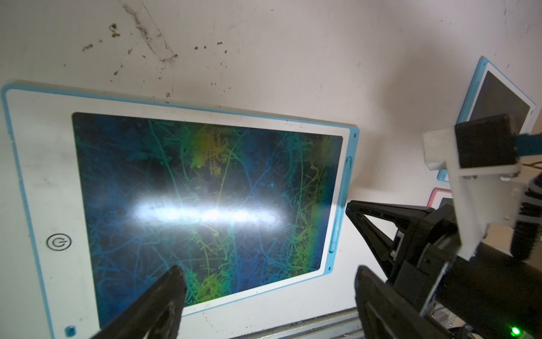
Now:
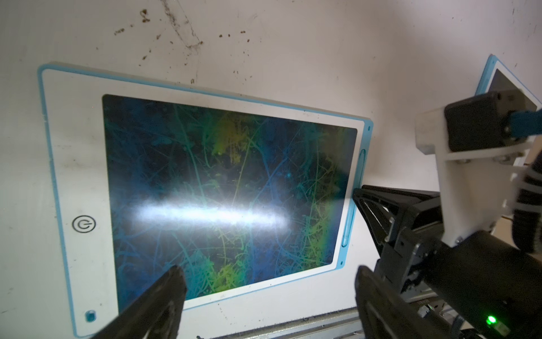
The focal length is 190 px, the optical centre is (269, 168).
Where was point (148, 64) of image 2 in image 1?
[119, 79]
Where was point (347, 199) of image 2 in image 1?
[334, 206]
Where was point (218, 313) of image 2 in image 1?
[203, 322]
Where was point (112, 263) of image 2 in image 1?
[90, 279]
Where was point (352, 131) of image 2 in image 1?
[337, 138]
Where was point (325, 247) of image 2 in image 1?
[312, 253]
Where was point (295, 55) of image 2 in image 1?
[275, 64]
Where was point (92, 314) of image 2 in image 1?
[72, 329]
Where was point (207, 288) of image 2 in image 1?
[190, 299]
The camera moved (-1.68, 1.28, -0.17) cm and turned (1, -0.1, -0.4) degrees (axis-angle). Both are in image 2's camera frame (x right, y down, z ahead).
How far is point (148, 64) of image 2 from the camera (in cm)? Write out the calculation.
In image 1: (119, 79)
Lens distortion: small, but non-square pixels can throw off triangulation
Depth by eye ≈ 13.3 cm
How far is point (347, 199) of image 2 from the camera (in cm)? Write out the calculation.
In image 1: (334, 206)
Lens distortion: small
Corrected for the turn = (334, 206) rotated by (-1, 0.1, 0.4) degrees = (334, 210)
Disparity in x = 334 - 347 = -13 px
Pixels from centre = 334 - 269 = 65 px
Depth = (focal length × move right - pixels from centre × move ahead) / disparity = (190 × (-1.68) - 65 × (-0.17)) / (-13) = (-319.2 - (-11.05)) / (-13) = -308.15 / (-13) = 23.7 cm
